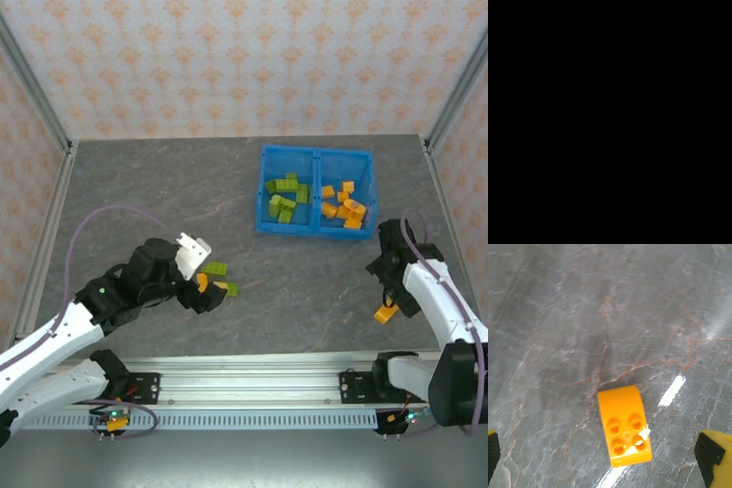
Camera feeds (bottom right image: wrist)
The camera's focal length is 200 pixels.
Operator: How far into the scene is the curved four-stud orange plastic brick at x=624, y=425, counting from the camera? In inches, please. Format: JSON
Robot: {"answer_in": 5.7}
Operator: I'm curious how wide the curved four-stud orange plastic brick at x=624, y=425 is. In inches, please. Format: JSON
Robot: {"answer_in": 1.3}
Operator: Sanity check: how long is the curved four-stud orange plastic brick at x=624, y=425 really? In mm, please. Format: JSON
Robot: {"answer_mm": 58}
